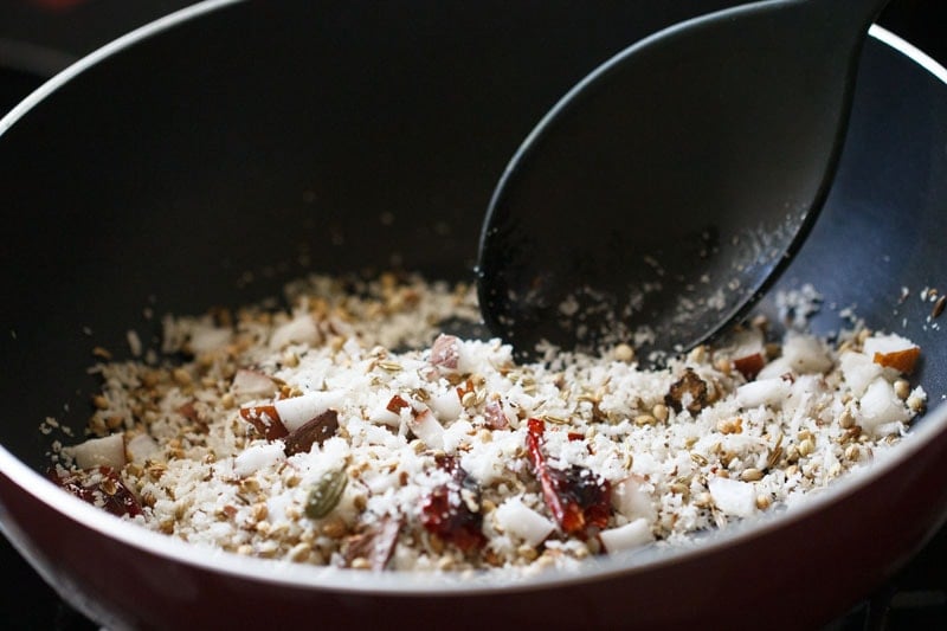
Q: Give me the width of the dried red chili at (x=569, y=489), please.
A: 1.2 centimetres
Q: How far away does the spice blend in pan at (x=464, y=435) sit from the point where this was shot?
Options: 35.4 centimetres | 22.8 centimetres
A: 35.4 centimetres
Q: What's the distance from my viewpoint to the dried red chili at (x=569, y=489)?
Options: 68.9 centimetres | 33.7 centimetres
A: 33.7 centimetres
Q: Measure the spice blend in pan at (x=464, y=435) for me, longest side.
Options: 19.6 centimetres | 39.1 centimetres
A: 19.6 centimetres
